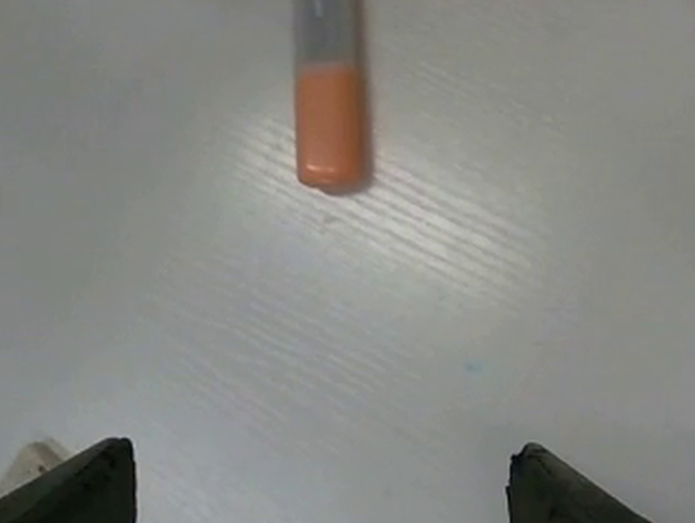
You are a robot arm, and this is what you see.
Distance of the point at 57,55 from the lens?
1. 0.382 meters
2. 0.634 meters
1

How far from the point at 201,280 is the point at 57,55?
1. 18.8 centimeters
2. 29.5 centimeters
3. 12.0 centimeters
3

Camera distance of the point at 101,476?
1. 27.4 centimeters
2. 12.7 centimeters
2

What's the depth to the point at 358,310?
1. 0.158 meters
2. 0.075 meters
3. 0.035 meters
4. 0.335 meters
4

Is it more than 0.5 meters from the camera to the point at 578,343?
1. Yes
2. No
2

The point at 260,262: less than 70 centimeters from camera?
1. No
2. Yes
2

